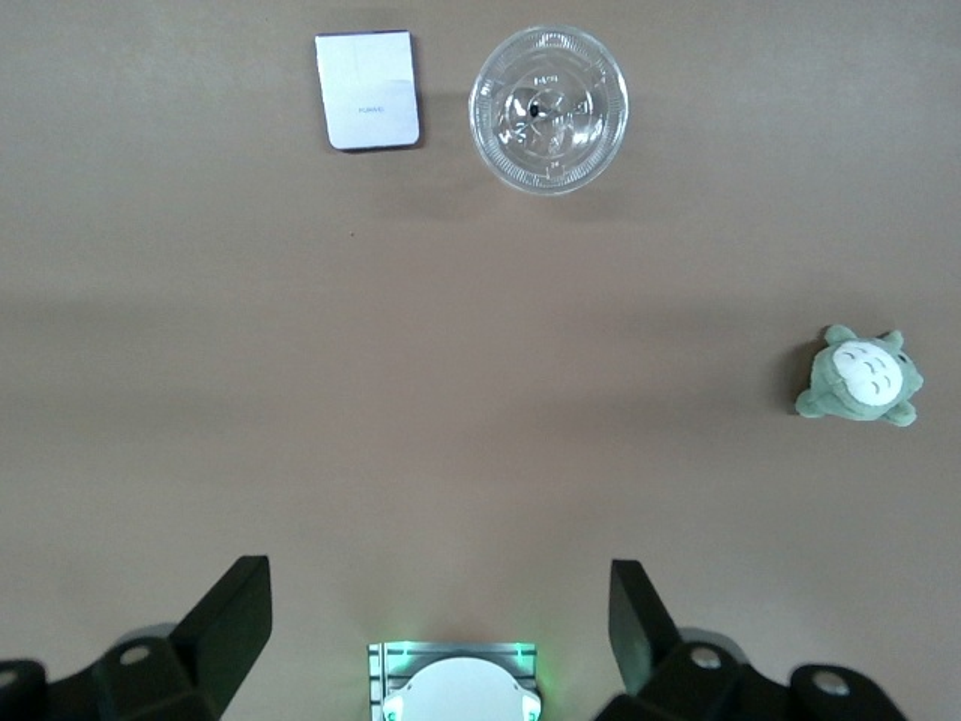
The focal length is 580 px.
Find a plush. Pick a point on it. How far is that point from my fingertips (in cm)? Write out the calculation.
Where the fingertips would meet: at (446, 574), depth ≈ 16.4 cm
Plush: at (865, 379), depth ≈ 50.4 cm
Ahead = object depth - fingertip depth = 50.4 - 16.4 = 34.0 cm
Right of the fingertips ≈ 34.5 cm
Down from the fingertips ≈ -4.5 cm
Straight-line distance = sqrt(ahead^2 + right^2 + down^2) = sqrt(34.0^2 + 34.5^2 + (-4.5)^2) = 48.6 cm
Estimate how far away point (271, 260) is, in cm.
52.1
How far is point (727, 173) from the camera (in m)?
0.510
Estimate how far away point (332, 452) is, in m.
0.587
